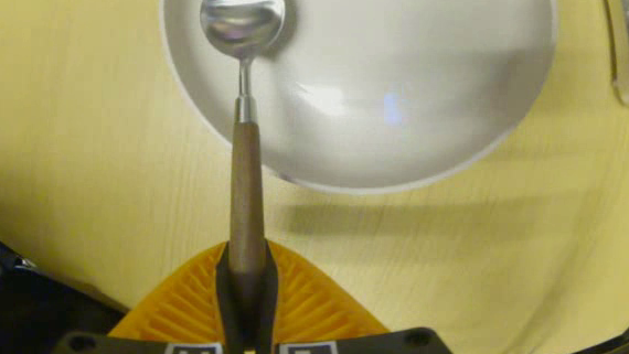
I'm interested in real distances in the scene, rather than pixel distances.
### how far is it the spot at <425, 159> to the spot at <118, 233>
Answer in a sentence.
It's about 20.9 centimetres.

### Is a spoon visible?
Yes.

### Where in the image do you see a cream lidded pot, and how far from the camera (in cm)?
There isn't a cream lidded pot in this view.

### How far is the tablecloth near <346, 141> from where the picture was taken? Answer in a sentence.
I can't see the tablecloth here.

